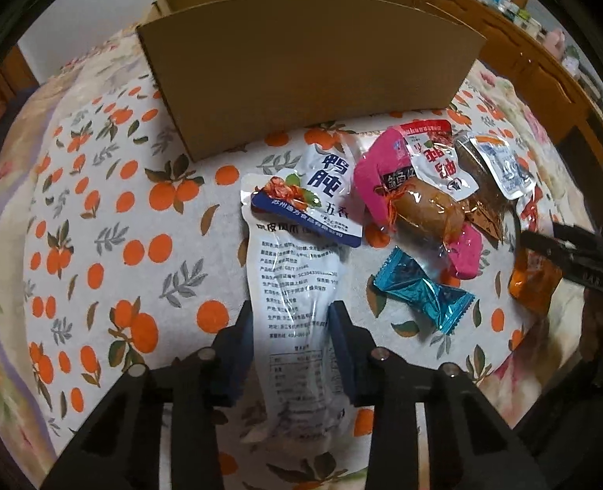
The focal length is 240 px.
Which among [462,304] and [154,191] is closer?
[462,304]

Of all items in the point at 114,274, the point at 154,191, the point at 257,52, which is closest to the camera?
the point at 257,52

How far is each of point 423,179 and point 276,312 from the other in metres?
0.159

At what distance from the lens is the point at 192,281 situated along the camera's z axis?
0.471ft

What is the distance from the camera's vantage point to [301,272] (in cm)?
14.4

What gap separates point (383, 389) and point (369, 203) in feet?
0.324

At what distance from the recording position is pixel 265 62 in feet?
0.379

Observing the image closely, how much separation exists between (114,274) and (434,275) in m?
0.239

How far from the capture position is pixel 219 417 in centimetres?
11.5

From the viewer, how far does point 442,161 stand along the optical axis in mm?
179

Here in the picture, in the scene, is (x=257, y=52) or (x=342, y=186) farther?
(x=342, y=186)

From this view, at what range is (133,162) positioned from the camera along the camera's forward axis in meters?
0.174

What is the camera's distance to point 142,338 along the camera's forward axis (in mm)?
126

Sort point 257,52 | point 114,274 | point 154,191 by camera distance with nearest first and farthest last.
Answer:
point 257,52 → point 114,274 → point 154,191

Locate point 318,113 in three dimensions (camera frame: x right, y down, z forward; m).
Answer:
(0.015, -0.111, 0.182)

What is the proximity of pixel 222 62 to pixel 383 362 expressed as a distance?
0.167 m

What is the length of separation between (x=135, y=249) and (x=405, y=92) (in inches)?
10.81

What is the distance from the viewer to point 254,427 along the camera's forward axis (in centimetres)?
11.4

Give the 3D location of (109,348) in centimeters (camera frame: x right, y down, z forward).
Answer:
(-13.8, 7.5, 11.9)

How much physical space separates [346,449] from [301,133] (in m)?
0.244

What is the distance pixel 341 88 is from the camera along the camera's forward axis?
16.1 cm

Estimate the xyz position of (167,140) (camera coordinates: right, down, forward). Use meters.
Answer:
(-0.125, -0.099, 0.184)

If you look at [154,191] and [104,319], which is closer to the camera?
[104,319]
